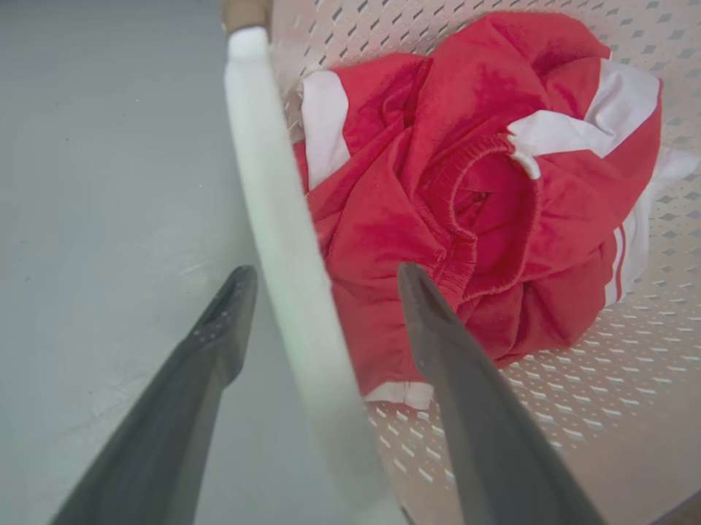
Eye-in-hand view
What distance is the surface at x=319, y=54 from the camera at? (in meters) 0.171 m.
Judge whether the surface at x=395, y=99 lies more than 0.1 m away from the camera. yes
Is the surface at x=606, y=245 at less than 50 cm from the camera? yes
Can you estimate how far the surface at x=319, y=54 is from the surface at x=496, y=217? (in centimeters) It's about 13.0 cm.
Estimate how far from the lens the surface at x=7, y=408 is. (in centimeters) Around 19.9 cm.
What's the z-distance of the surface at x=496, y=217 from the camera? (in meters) Somewhere near 0.208 m.
